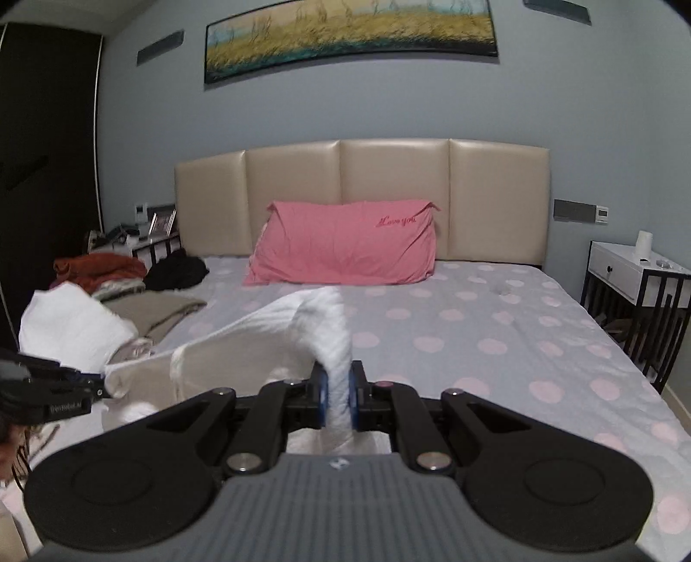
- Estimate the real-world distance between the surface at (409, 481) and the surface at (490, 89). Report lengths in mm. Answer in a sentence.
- The estimated distance from the surface at (490, 89) to the surface at (409, 481) is 1602 mm.
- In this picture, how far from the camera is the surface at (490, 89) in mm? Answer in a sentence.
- Seen from the camera, the surface at (490, 89) lies at a depth of 1148 mm.
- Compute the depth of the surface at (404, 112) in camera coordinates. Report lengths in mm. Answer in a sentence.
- From the viewpoint of this photo, the surface at (404, 112) is 1288 mm away.
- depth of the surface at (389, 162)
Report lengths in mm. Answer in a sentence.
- The surface at (389, 162) sits 1302 mm from the camera.
